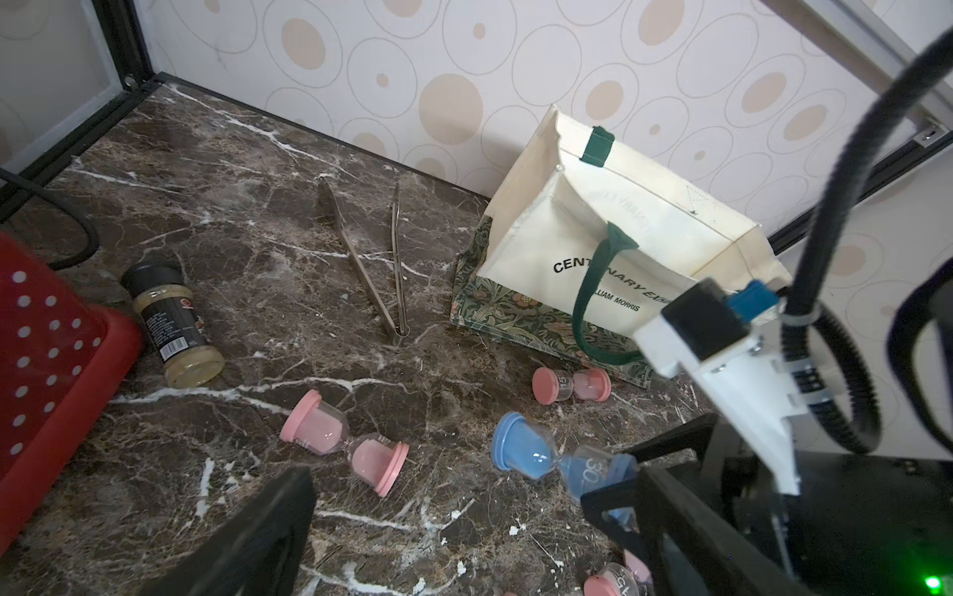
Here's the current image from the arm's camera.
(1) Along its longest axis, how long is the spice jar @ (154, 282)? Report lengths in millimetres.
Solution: It's 114 mm long.
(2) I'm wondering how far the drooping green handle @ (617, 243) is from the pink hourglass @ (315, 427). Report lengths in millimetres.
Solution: 298 mm or so.
